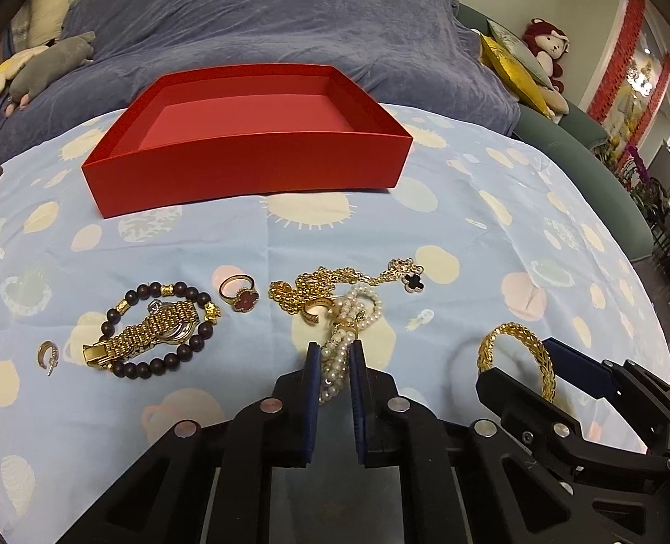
Along the camera's viewing axis, the surface at (255,80) is 303 mm out.
Along the camera's viewing axis, the surface at (232,246) is 163 mm out.
Along the camera's viewing axis, the surface at (102,345) is 102 mm out.
Along the camera's viewing axis, the surface at (424,121) is 371 mm out.
Along the camera's viewing axis, the surface at (163,213) is 170 mm out.
Along the camera's viewing axis, the surface at (381,352) is 139 mm out.
Seen from the camera, the surface at (232,99) lies at a depth of 305 mm.
distance from the surface at (232,99) to the surface at (255,80) is roughly 40 mm
